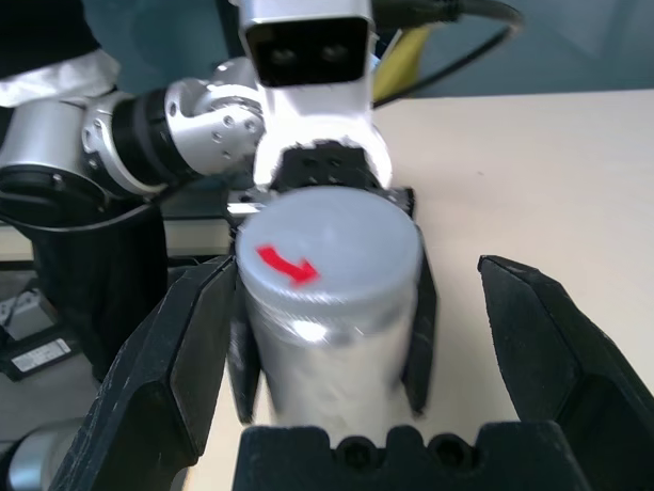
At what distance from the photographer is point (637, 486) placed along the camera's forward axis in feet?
0.217

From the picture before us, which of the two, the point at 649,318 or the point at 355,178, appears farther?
the point at 649,318

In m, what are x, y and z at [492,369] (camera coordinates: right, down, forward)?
(0.111, 0.084, 0.283)

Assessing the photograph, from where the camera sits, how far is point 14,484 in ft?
1.236

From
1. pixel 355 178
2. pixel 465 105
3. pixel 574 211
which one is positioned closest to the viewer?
pixel 355 178

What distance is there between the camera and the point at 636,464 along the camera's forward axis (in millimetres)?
67

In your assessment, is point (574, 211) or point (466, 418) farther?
point (574, 211)

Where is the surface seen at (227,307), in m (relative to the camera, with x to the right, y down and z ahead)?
(-0.026, 0.017, 0.112)

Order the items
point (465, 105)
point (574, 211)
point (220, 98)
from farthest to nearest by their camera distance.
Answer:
1. point (465, 105)
2. point (574, 211)
3. point (220, 98)

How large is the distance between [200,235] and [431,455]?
1.228 m

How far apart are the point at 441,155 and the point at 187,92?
1.153ft

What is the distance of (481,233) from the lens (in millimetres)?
391

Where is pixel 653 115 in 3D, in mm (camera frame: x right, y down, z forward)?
(419, -167, 539)

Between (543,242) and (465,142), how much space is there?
204mm

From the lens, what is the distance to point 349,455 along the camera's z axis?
64 mm

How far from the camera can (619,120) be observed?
0.537 m

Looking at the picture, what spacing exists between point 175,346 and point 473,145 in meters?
0.510

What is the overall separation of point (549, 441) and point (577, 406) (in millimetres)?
22

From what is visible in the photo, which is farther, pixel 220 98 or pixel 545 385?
pixel 220 98

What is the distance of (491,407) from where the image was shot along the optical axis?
0.263 m

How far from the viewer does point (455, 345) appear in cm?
30.0

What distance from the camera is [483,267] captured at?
4.79 inches

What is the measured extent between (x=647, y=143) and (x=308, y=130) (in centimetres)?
48.9
